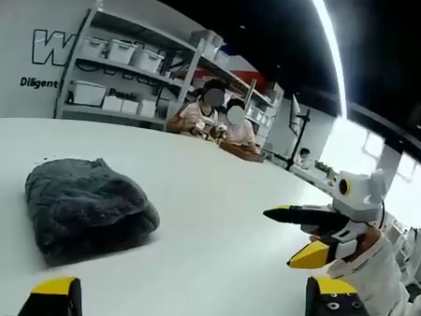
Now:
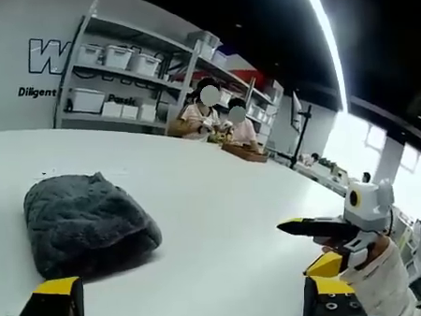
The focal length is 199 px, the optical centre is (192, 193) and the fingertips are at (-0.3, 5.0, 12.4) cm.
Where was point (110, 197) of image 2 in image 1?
[112, 180]
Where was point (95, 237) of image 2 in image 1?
[97, 214]
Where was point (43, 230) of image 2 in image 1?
[46, 205]
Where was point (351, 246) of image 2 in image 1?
[339, 236]
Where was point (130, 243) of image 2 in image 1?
[129, 224]
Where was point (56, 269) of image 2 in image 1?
[57, 244]
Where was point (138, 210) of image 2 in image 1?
[139, 191]
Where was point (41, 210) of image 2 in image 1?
[44, 188]
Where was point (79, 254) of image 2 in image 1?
[80, 231]
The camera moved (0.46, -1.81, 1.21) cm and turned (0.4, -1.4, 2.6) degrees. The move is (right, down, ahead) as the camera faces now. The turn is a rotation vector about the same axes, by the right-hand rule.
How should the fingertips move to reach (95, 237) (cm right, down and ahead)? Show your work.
Match in image 1: (97, 214)
Lens distortion: too large to triangulate
Depth ≈ 19.6 cm
Right of the camera ≈ -10.5 cm
Down from the camera ≈ 4.7 cm
Offset = (right, down, depth) - fingertips = (-10.5, 4.7, 19.6) - (-0.3, 5.0, 12.4) = (-10.2, -0.3, 7.2) cm
Would the fingertips close on that exact spot? no
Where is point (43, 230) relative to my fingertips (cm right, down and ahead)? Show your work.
Match in image 1: (46, 205)
Lens distortion: too large to triangulate
Depth ≈ 16.5 cm
Right of the camera ≈ -15.8 cm
Down from the camera ≈ 3.9 cm
Offset = (right, down, depth) - fingertips = (-15.8, 3.9, 16.5) - (-0.3, 5.0, 12.4) = (-15.5, -1.1, 4.1) cm
Would the fingertips close on that exact spot? no
